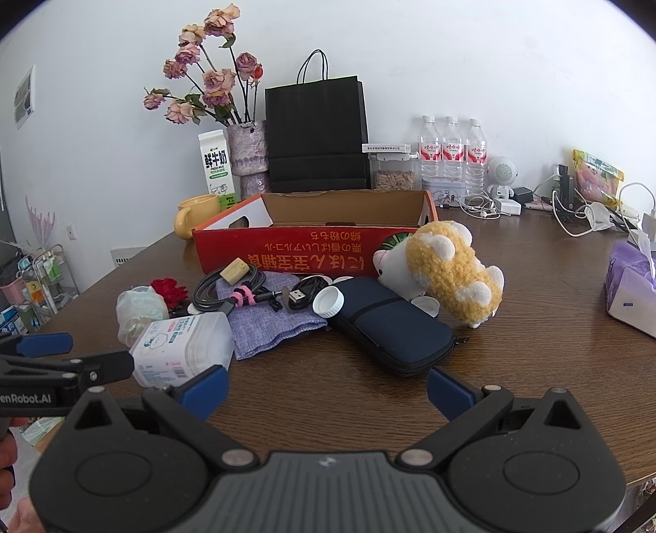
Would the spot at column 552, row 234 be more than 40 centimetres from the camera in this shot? yes
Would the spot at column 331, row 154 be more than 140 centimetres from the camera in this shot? no
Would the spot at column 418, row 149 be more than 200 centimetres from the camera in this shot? no
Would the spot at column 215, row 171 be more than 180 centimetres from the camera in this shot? no
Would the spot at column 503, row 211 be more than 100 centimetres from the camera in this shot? no
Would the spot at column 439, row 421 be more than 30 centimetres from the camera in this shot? no
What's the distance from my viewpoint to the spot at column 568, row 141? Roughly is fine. roughly 58 centimetres
